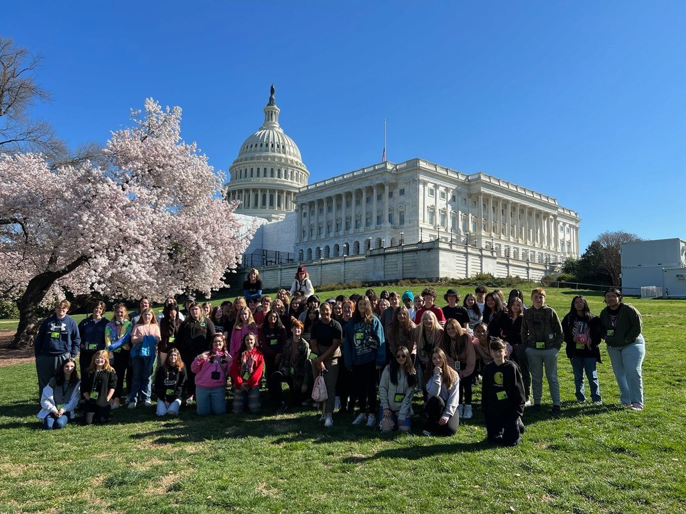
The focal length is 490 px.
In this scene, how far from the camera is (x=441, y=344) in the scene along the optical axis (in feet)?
30.4

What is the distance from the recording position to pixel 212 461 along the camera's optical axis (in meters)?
6.71

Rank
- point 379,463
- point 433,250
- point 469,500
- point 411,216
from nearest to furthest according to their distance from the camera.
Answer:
point 469,500 < point 379,463 < point 433,250 < point 411,216

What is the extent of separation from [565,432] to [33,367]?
651 inches

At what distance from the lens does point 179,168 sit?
20.9 meters

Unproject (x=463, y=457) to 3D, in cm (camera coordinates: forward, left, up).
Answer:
(670, -163, -272)

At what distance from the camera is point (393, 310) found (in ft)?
35.0

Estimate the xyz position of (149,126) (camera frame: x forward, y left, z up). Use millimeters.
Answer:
(21234, 8340, 5632)

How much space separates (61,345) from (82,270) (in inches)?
567

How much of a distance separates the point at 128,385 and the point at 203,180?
13637 millimetres

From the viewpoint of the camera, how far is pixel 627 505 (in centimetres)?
514

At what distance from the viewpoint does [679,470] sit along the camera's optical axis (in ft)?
19.6

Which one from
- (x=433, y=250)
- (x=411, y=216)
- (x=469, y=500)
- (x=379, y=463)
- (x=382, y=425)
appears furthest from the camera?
(x=411, y=216)

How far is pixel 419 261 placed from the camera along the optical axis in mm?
53312

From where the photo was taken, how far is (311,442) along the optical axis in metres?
7.57

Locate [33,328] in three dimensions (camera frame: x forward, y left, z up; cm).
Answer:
(2288, 1435, -334)

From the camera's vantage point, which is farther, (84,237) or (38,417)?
(84,237)

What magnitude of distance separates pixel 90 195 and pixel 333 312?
40.4ft

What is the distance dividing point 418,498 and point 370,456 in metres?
1.48

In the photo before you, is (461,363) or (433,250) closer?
(461,363)

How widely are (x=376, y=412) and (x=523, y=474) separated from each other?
11.0 ft

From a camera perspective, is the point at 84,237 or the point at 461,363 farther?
the point at 84,237

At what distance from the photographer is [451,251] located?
175 ft
